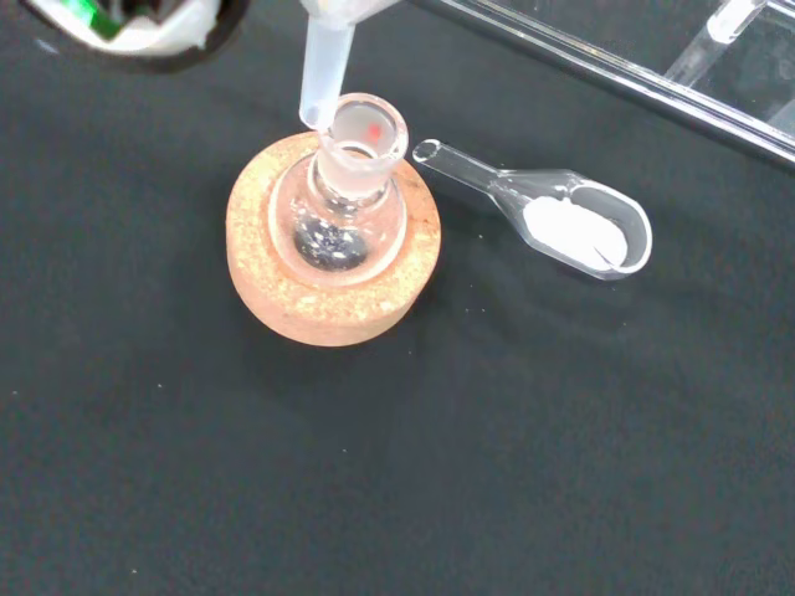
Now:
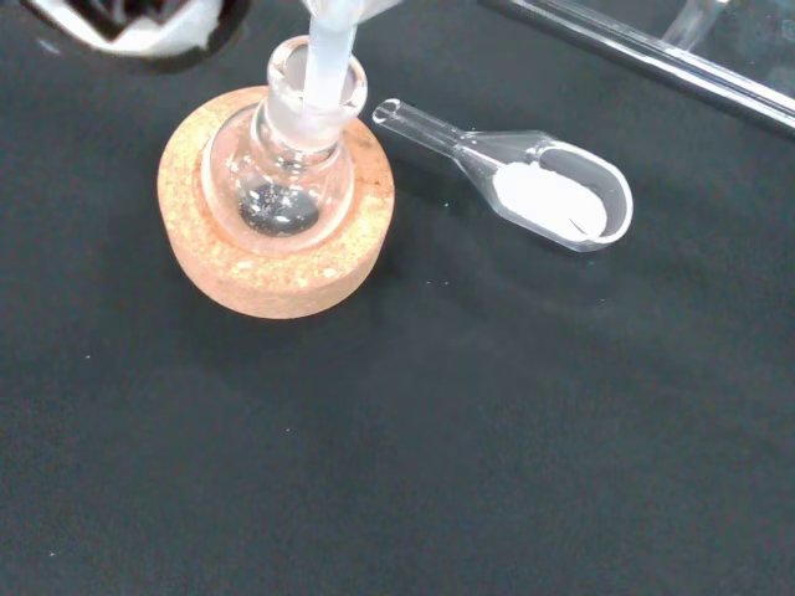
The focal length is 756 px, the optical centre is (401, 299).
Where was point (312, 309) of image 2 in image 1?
[363, 337]
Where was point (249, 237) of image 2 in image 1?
[310, 273]
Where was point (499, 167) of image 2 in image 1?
[529, 201]
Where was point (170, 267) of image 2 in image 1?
[231, 298]
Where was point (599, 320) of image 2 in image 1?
[621, 343]
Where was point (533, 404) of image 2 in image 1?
[564, 421]
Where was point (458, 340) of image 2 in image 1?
[495, 363]
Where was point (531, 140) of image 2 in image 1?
[560, 178]
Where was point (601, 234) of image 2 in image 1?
[623, 263]
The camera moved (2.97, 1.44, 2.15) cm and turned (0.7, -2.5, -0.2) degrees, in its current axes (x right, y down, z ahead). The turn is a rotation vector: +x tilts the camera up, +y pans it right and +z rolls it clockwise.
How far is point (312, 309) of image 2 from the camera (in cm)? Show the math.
In image 1: (363, 337)
Lens distortion: small
With the camera's turn undone = (363, 337) rotated by (-0.7, 2.5, 0.2) degrees = (396, 346)
Shift in x = 396 - 312 = 84 px
Pixels from centre = 396 - 401 = -5 px
Depth = (focal length * move right - pixels from centre * move ahead) / shift = (756 * 2.97 - (-5) * 2.15) / 84 = (2245.32 - (-10.75)) / 84 = 2256.07 / 84 = 26.9 cm
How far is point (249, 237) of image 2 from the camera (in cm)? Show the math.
In image 1: (310, 273)
Lens distortion: small
With the camera's turn undone = (310, 273) rotated by (-0.7, 2.5, 0.2) degrees = (343, 282)
Shift in x = 343 - 249 = 94 px
Pixels from centre = 343 - 401 = -58 px
Depth = (focal length * move right - pixels from centre * move ahead) / shift = (756 * 2.97 - (-58) * 2.15) / 94 = (2245.32 - (-124.7)) / 94 = 2370.02 / 94 = 25.2 cm
